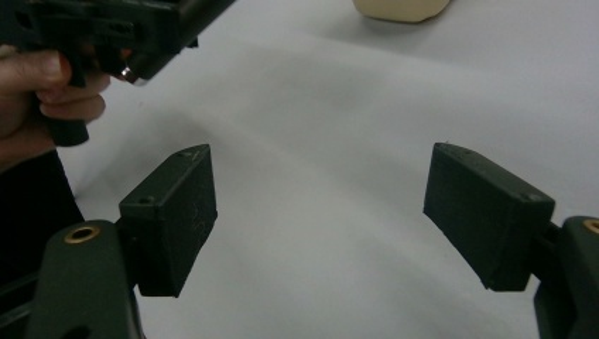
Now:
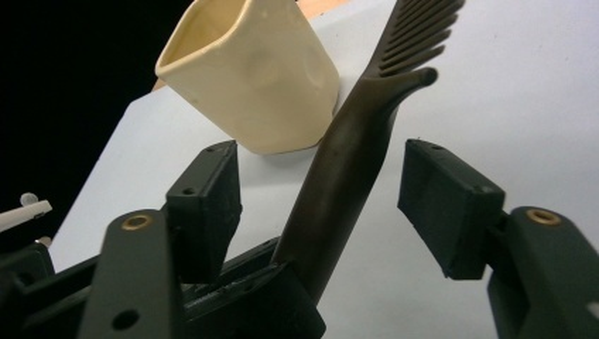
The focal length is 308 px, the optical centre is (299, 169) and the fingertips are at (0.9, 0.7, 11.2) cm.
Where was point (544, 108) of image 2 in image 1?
out of view
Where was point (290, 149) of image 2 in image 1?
[393, 18]
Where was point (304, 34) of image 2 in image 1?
out of view
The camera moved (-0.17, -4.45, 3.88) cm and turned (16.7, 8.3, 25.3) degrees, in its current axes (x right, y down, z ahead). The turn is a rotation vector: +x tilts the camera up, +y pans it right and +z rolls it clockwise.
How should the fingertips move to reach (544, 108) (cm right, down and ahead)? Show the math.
Match in image 1: out of view, so can't triangulate
Depth by eye ≈ 16.6 cm
Right of the camera ≈ 13.4 cm
Down from the camera ≈ -3.3 cm
From the fingertips = (right, down, depth) − fingertips = (13.4, -3.3, 16.6) − (0.9, 0.7, 11.2) = (12.5, -4.0, 5.4) cm
If I closed now, would that point be between the fingertips? no
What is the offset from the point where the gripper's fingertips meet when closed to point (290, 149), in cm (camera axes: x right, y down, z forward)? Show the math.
Match in image 1: (393, 18)
Lens distortion: small
Without the rotation = (393, 18) rotated by (-16.7, -8.3, -25.3) degrees = (294, 104)
Disparity in y = 104 − 149 = -45 px
Pixels from centre = 104 − 169 = -65 px
Depth = (focal length × move down − pixels from centre × move ahead) ÷ disparity = (308 × (-4.45) − (-65) × 3.88) ÷ (-45) = (-1370.6 − (-252.2)) ÷ (-45) = -1118.4 ÷ (-45) = 24.9 cm
Right of the camera = (x − centre x) × depth ÷ focal length = (290 − 299) × 24.9 ÷ 308 = -0.7 cm
Down from the camera = (y − centre y) × depth ÷ focal length = (149 − 169) × 24.9 ÷ 308 = -1.6 cm
From the fingertips = (right, down, depth) − fingertips = (-0.7, -1.6, 24.9) − (0.9, 0.7, 11.2) = (-1.6, -2.3, 13.7) cm
If I closed now, would that point be between the fingertips? no
